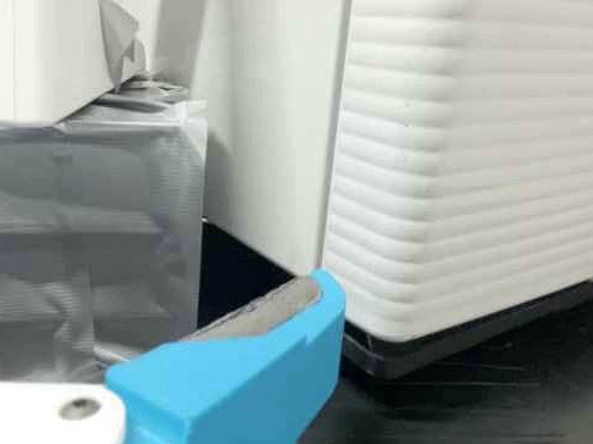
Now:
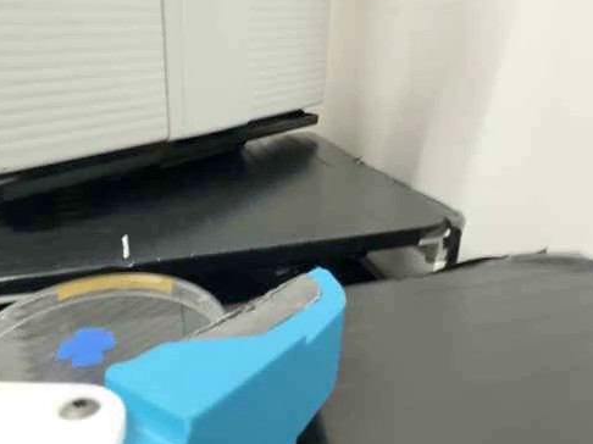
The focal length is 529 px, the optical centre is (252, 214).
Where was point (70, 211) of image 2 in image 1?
[449, 377]
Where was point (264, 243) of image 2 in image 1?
out of view
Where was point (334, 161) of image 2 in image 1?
out of view
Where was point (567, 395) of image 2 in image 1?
out of view
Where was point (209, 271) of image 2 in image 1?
out of view
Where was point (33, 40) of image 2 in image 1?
[504, 145]
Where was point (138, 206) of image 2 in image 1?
[556, 386]
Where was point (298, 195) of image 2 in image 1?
out of view
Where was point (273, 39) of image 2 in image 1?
out of view
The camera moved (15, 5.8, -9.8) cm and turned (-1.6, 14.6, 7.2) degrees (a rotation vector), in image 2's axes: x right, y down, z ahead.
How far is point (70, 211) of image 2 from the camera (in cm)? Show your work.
Match in image 1: (449, 377)
Lens distortion: small
Without the rotation = (449, 377) rotated by (1.6, -14.6, -7.2) degrees = (322, 335)
Disparity in x = 322 - 70 = 252 px
Pixels from centre = 322 - 252 = 70 px
Depth = (focal length * move right - pixels from centre * move ahead) / disparity = (529 * 15 - 70 * (-9.8)) / 252 = (7935 - (-686)) / 252 = 8621 / 252 = 34.2 cm
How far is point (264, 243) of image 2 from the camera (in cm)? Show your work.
Match in image 1: out of view, so can't triangulate
Depth by eye ≈ 29.4 cm
